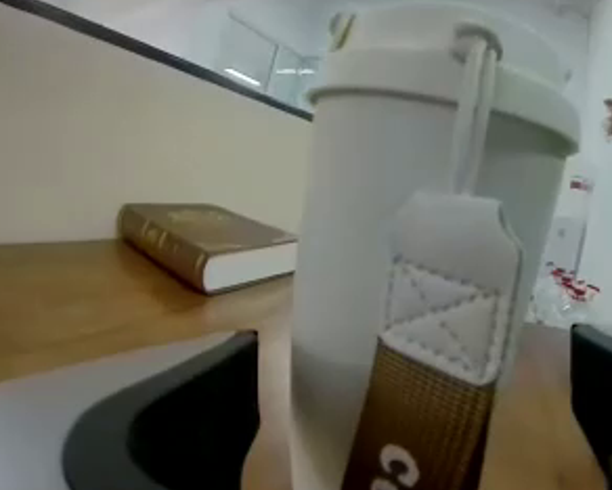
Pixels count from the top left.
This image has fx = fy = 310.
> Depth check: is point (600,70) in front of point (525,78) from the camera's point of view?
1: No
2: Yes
1
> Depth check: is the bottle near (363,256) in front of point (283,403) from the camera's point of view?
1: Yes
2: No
1
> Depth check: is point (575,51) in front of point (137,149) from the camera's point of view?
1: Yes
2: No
2
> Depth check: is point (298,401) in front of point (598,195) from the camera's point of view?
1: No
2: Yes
2
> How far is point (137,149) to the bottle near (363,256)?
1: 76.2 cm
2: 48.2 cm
2
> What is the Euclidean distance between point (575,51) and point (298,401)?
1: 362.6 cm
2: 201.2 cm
1
